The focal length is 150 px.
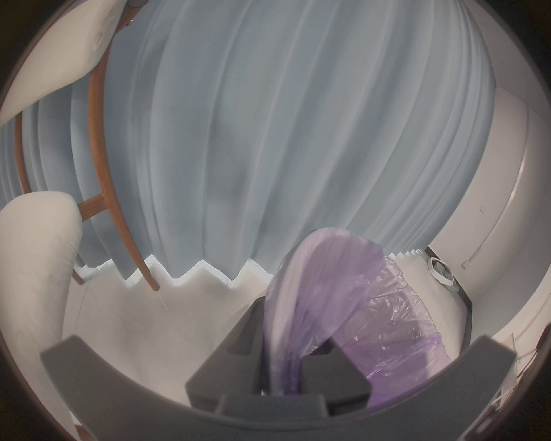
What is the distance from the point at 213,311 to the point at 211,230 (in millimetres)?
280

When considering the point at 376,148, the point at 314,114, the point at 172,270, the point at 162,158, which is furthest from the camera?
the point at 172,270

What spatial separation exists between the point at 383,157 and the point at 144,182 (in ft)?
2.104

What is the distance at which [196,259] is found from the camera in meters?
0.514

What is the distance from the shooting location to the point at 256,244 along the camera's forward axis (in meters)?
0.562

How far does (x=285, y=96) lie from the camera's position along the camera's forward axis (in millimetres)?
232

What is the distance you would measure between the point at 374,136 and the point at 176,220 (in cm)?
60.4

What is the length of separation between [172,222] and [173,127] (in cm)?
23.0

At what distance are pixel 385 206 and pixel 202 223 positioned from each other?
2.345 ft

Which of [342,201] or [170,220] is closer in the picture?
[170,220]

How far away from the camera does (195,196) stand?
362 mm

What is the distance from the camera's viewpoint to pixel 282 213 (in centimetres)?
44.5

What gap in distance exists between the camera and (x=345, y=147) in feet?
1.321

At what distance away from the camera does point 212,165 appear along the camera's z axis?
1.068ft

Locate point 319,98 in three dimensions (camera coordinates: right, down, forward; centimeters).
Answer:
(9.9, -27.4, 26.6)

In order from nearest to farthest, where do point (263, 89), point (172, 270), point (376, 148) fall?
1. point (263, 89)
2. point (376, 148)
3. point (172, 270)

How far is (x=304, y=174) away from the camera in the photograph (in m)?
0.362

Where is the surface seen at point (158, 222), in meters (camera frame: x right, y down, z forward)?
(-0.281, 0.004, 0.303)

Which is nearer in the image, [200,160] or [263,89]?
[263,89]

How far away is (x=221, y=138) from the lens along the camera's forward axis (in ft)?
0.919

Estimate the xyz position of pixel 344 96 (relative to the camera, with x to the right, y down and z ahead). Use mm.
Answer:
(149, -270, 244)

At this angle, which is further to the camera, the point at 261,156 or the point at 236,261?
the point at 236,261

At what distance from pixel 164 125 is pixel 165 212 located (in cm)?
19.5
